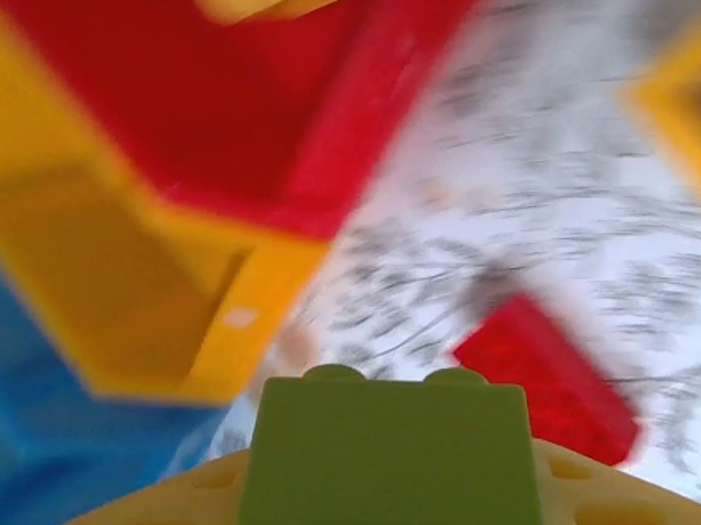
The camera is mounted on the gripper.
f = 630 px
Q1. Is the separation between the held brick seen at column 390, row 465 and the camera under 34 millimeters? Yes or no?
A1. No.

Q2. The held brick seen at column 390, row 465 and the surface at column 628, row 173: distance, in millimeters? Number only.
A2. 155

Q3. What distance is the surface at column 102, row 270 from the camera at, in millimeters? Number only.
A3. 320

